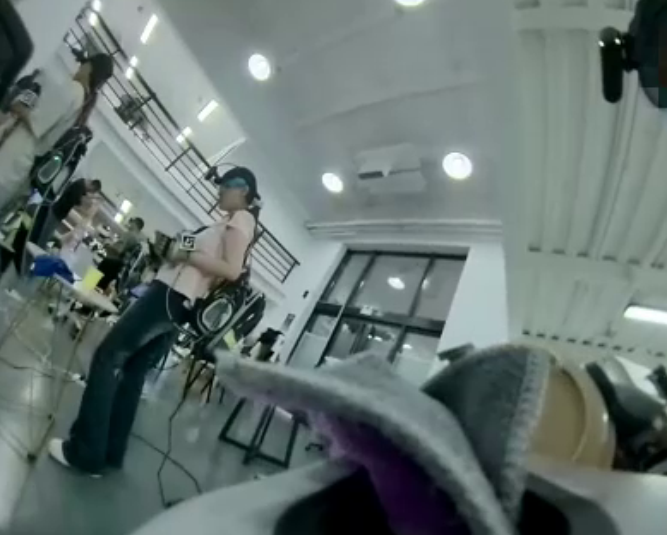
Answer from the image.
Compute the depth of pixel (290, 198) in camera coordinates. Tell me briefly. From the lens, pixel (290, 198) is about 759.6 cm away.
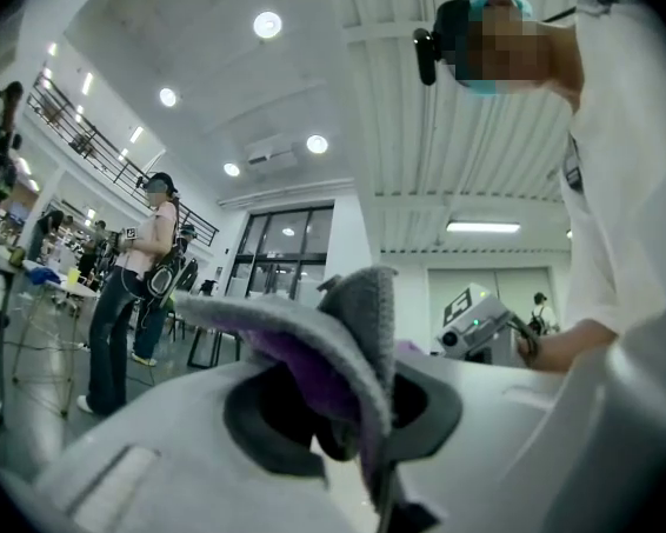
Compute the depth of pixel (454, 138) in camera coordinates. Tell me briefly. From the lens, pixel (454, 138) is about 140.9 cm away.
